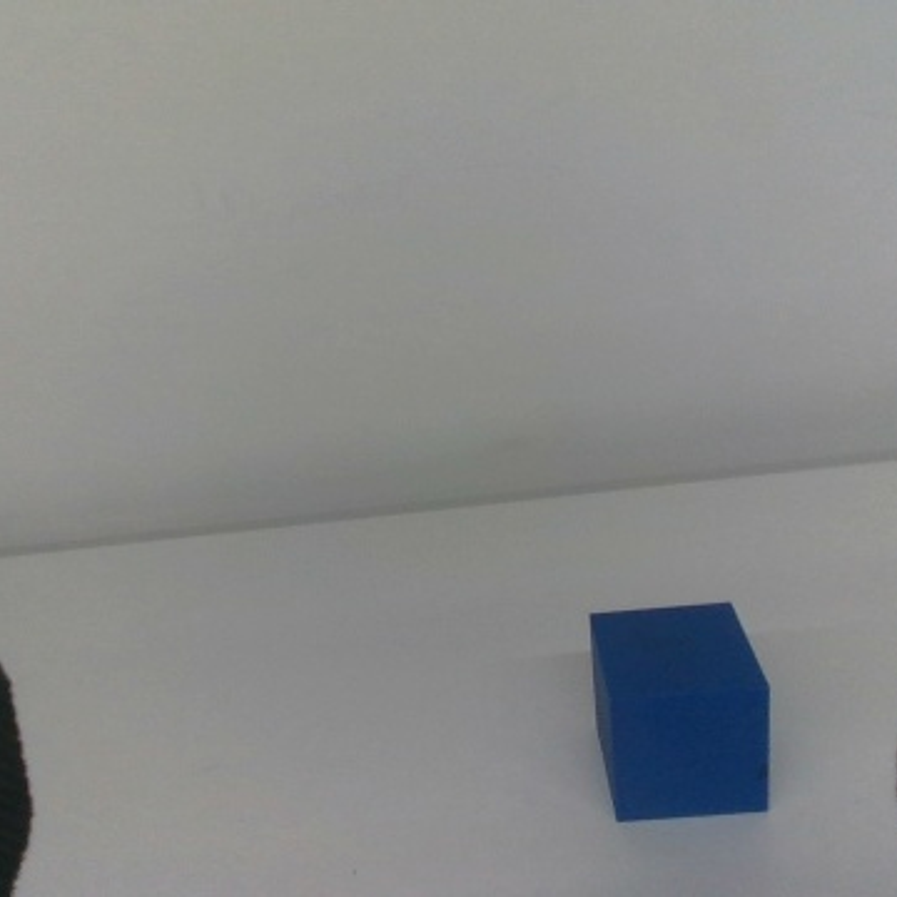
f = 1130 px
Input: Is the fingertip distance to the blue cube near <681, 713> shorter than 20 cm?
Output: No
